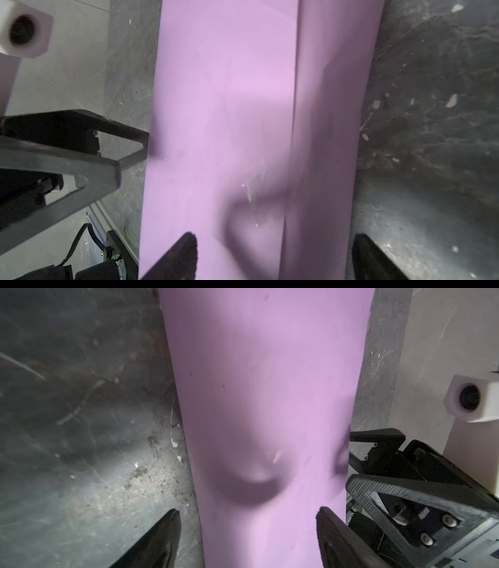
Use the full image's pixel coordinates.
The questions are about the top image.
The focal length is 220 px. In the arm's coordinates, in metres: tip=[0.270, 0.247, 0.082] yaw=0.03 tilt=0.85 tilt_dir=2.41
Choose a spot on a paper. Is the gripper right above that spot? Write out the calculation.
Paper: at (248, 60)
Spot straight below the gripper: (275, 241)
Offset right in the picture ≈ -0.005 m
Offset up in the picture ≈ 0.074 m
Picture right, in the arm's axes = (cos(yaw), sin(yaw)) = (cos(0.03), sin(0.03)) = (1.000, 0.030)
Picture up, in the arm's axes = (-sin(yaw), cos(yaw)) = (-0.030, 1.000)
Move = offset right * picture right + offset up * picture up = -0.005 * (1.000, 0.030) + 0.074 * (-0.030, 1.000) = (-0.007, 0.074) m
Goal = tip + move = (0.270, 0.247) + (-0.007, 0.074) = (0.263, 0.321) m
Distance to move = sqrt((-0.007)^2 + 0.074^2) = 0.074 m
Lined up (within 0.02 m)? 0.074 >= 0.02, so no
